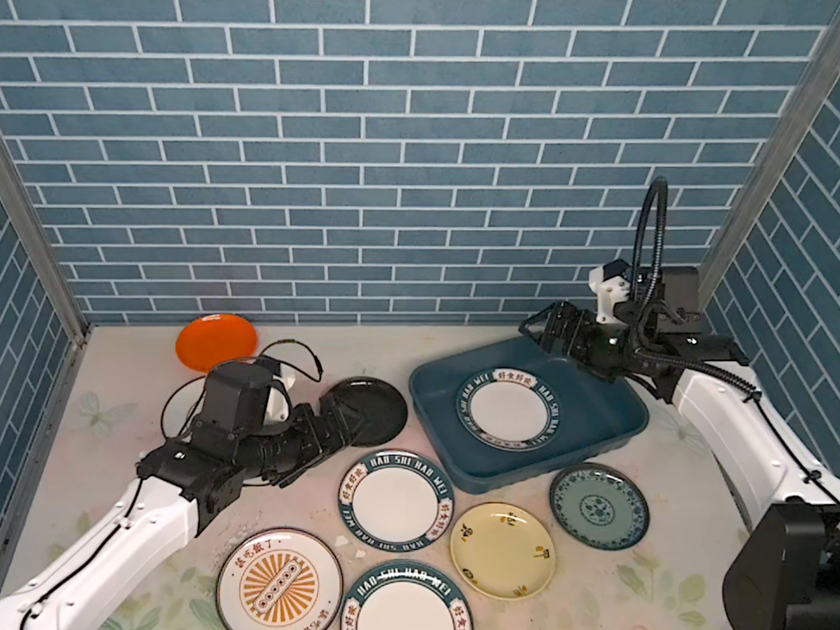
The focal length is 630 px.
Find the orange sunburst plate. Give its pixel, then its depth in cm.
(278, 588), 89.9 cm
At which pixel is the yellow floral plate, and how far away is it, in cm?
(500, 549), 94.6 cm
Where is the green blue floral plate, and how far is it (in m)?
(600, 506), 0.993 m
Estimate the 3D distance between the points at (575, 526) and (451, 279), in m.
0.50
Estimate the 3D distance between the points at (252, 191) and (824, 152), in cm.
86.1
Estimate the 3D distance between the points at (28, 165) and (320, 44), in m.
0.52
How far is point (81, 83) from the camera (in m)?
0.93
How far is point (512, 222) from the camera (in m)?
1.10
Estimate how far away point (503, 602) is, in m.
0.89
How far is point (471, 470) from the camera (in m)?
0.96
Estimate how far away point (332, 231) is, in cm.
112.7
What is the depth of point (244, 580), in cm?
91.1
